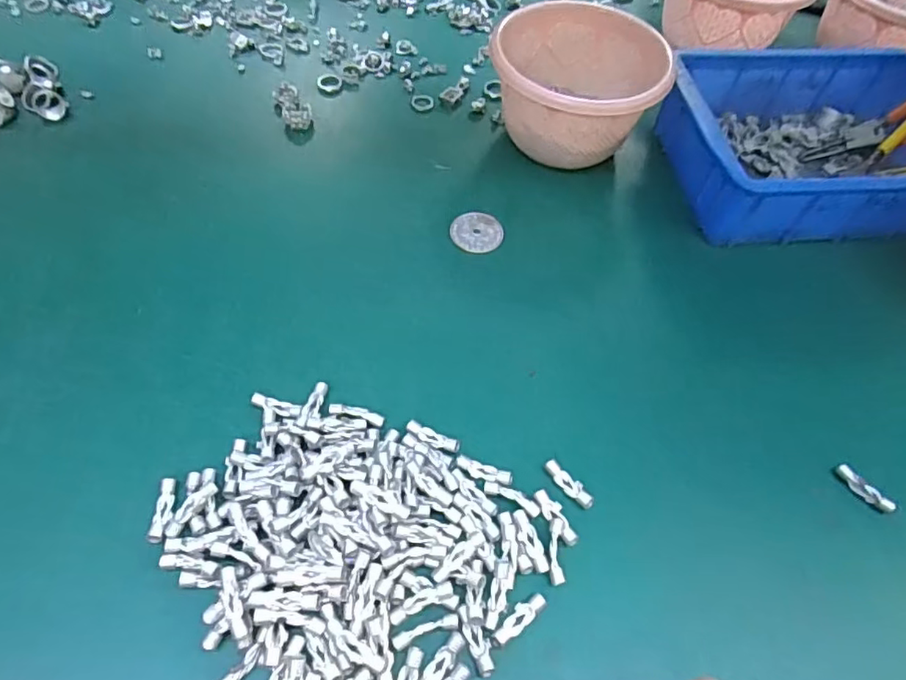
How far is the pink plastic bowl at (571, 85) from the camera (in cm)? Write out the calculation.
Endpoints: (494, 69), (675, 69)
Actual span ≈ 15.9 cm
Span in pixels = 675 − 494 = 181 px
Focal length ≈ 590 px
Depth = focal length × actual span ÷ span in pixels = 590 × 15.9 ÷ 181 = 51.8 cm
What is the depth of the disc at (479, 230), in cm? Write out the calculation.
Endpoints: (448, 232), (504, 232)
Actual span ≈ 4.6 cm
Span in pixels = 504 − 448 = 56 px
Depth = focal length × actual span ÷ span in pixels = 590 × 4.6 ÷ 56 = 48.5 cm
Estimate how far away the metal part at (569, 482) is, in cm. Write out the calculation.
Endpoints: (544, 463), (592, 506)
Actual span ≈ 3.9 cm
Span in pixels = √((592 − 544)² + (506 − 463)²) = 64 px
Depth = focal length × actual span ÷ span in pixels = 590 × 3.9 ÷ 64 = 36.0 cm
